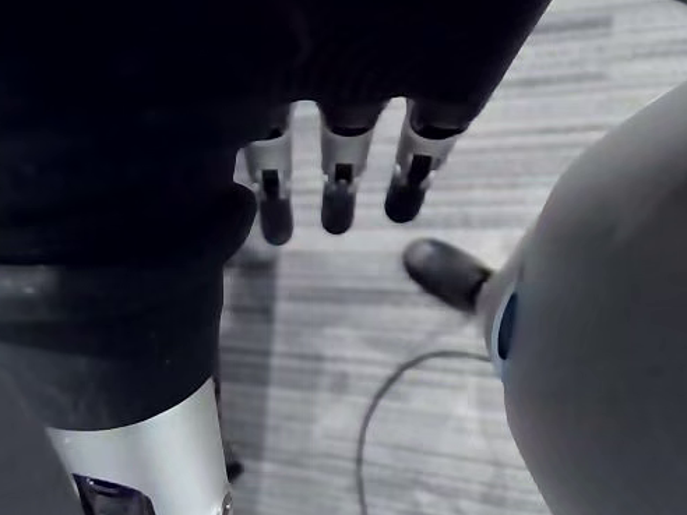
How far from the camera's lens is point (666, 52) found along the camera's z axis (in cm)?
53.3

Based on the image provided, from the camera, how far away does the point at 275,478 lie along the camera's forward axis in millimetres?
593

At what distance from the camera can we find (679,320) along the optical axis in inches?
3.49

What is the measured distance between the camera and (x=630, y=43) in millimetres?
543

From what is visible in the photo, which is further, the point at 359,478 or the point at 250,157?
the point at 359,478

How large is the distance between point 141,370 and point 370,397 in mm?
546

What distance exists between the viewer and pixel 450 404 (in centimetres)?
54.5

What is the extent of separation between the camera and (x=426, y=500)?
1.765 ft

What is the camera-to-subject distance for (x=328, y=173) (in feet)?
0.509

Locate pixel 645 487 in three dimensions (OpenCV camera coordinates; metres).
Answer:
(0.064, 0.049, 0.089)

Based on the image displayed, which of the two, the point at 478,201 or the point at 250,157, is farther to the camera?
the point at 478,201

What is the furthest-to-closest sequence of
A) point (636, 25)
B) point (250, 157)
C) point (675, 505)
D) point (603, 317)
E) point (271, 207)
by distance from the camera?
point (636, 25) > point (271, 207) > point (250, 157) > point (603, 317) > point (675, 505)

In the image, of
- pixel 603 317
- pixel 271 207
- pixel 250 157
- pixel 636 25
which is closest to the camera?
pixel 603 317

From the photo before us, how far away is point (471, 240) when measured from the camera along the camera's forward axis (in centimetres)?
56.2

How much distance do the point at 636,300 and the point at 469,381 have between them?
47.9 centimetres

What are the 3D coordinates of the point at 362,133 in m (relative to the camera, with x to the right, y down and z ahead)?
(0.005, -0.036, 0.125)

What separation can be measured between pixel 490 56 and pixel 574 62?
57.5 cm

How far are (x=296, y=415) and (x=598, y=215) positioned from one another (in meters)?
0.555

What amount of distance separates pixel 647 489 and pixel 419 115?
98mm

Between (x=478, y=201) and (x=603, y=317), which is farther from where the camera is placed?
(x=478, y=201)

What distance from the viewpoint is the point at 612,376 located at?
99mm

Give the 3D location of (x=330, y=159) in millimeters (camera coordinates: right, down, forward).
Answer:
(-5, -33, 145)

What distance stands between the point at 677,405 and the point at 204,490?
0.094 metres
